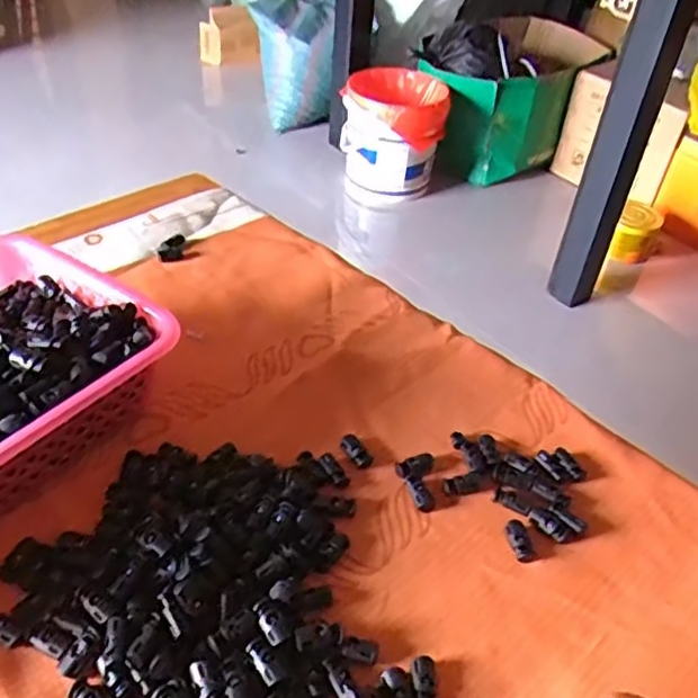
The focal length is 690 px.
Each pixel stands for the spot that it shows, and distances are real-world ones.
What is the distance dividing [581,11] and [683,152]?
458 millimetres

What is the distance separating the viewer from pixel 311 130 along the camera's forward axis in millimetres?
1981

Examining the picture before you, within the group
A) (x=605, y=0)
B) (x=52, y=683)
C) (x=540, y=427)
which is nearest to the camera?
(x=52, y=683)

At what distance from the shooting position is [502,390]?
0.56 metres

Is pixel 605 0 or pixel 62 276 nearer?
pixel 62 276

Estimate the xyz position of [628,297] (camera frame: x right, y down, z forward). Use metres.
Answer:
(0.706, -0.129, 1.731)

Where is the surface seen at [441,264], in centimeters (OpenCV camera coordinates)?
(24.8, -22.7, 183.3)

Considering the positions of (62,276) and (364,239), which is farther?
(364,239)

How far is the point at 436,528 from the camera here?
458 millimetres

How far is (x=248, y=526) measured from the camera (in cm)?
42.6

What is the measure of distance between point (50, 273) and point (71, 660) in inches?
11.77

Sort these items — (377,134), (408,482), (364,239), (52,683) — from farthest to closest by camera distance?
(364,239)
(377,134)
(408,482)
(52,683)

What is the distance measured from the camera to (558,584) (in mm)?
431

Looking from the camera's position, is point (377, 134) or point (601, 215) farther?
point (377, 134)

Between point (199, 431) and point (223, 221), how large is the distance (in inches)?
11.91

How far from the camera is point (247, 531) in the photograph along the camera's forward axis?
424mm

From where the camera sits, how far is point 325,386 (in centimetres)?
54.3

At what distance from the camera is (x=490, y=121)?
5.601ft

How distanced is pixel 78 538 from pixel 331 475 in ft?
0.55

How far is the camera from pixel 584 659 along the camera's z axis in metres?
0.39

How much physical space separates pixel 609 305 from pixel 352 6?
3.178 feet

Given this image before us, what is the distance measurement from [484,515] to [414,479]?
5.3 cm

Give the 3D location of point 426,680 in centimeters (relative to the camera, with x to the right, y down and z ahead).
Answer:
(4.2, 17.8, 36.9)
